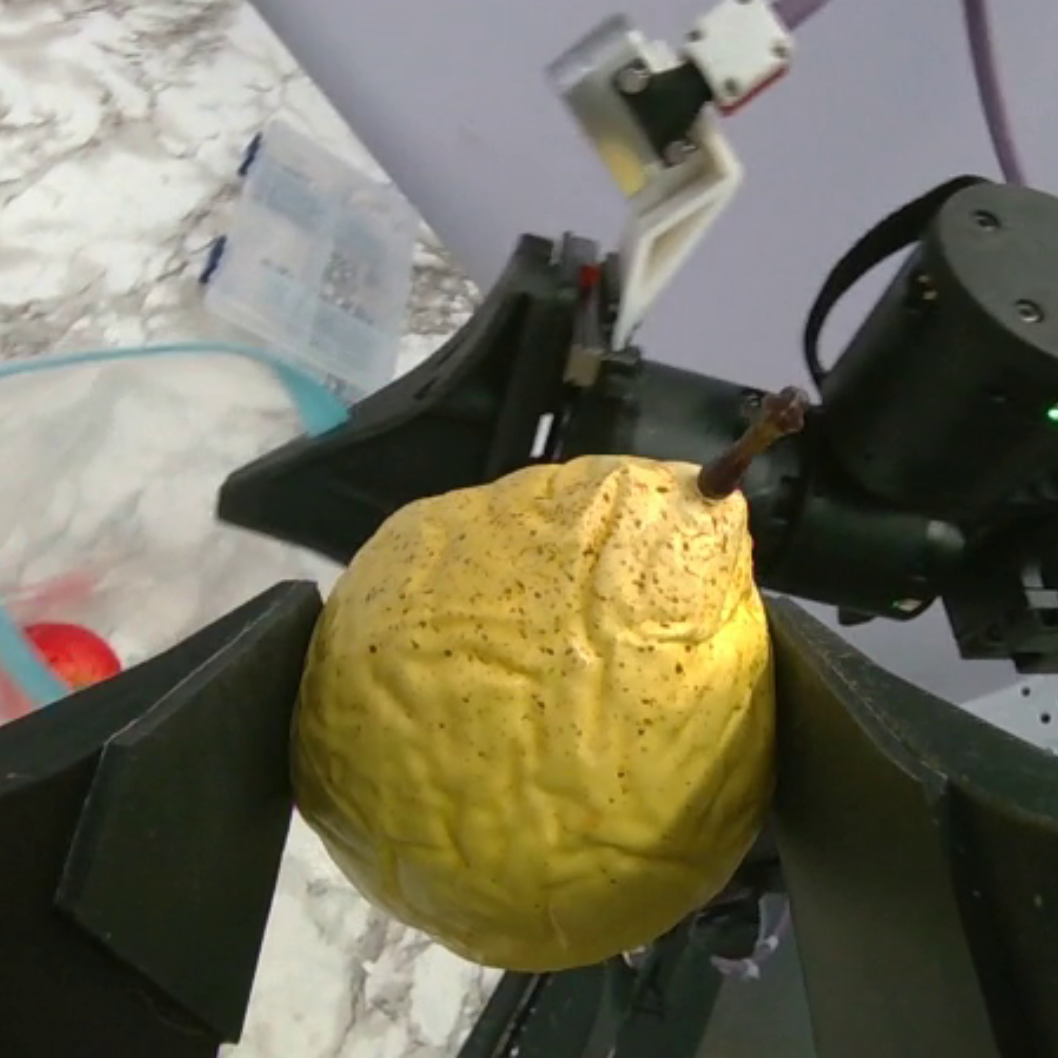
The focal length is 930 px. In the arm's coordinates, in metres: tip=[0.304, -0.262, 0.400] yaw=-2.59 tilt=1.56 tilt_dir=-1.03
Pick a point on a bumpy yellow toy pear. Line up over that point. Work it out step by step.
Bumpy yellow toy pear: pixel (543, 741)
Spot straight below the gripper: (530, 620)
Error right in the picture: about -0.017 m
Error up in the picture: about -0.034 m
Picture right, in the arm's axes = (cos(yaw), sin(yaw)) = (cos(-2.59), sin(-2.59)) = (-0.852, -0.524)
Picture up, in the arm's axes = (-sin(yaw), cos(yaw)) = (0.524, -0.852)
Move = error right * picture right + error up * picture up = -0.017 * (-0.852, -0.524) + (-0.034) * (0.524, -0.852) = (-0.003, 0.038) m
Target = tip + move = (0.304, -0.262) + (-0.003, 0.038) = (0.301, -0.224) m
Distance to move = sqrt((-0.003)^2 + 0.038^2) = 0.038 m
Lined up to begin with (within 0.02 m)? 0.038 >= 0.02, so no
